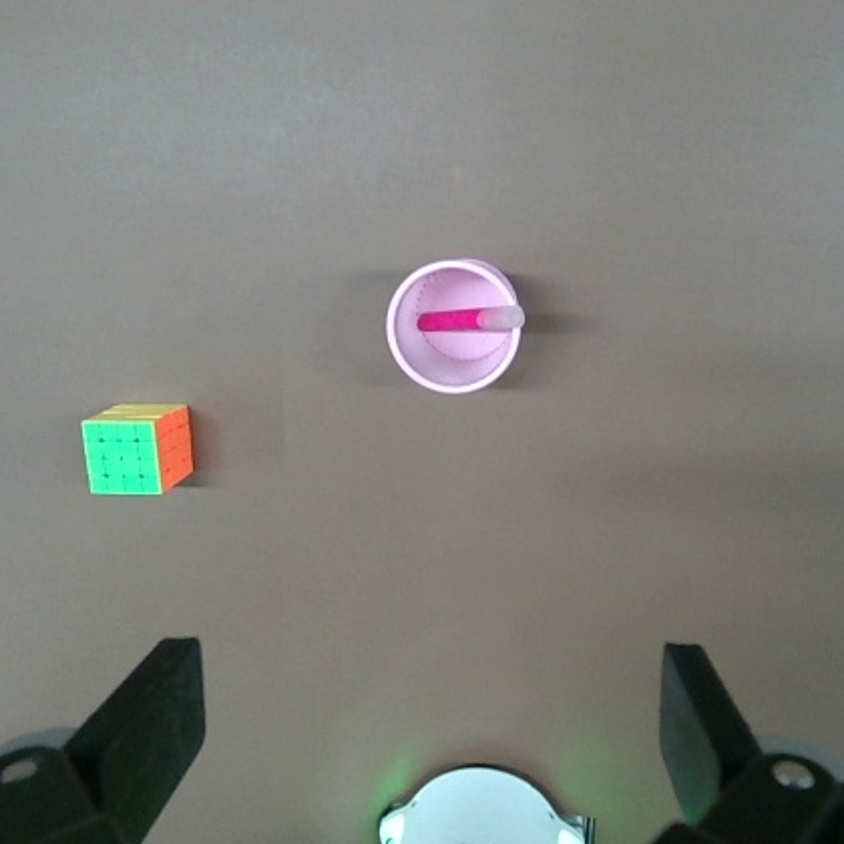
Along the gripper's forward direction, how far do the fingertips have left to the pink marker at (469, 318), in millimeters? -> Close to 393 mm.
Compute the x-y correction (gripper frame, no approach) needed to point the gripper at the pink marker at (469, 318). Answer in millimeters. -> Shift 1 mm to the right and 83 mm up.
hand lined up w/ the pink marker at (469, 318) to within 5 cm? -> No
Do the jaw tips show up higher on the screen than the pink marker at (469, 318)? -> No.
